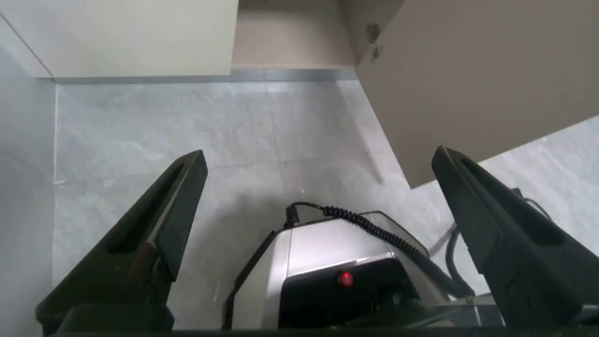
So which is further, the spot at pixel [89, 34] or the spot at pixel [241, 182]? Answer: spot at pixel [241, 182]
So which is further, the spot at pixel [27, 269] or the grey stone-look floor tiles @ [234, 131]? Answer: grey stone-look floor tiles @ [234, 131]
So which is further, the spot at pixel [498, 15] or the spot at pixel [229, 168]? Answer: spot at pixel [229, 168]
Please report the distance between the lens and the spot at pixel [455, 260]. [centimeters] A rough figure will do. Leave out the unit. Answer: 94
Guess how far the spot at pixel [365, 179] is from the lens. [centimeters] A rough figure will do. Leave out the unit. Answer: 94
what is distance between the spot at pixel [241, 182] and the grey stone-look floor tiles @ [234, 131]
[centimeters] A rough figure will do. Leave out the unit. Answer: 15
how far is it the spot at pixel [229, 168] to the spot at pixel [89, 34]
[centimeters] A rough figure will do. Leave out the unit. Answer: 41
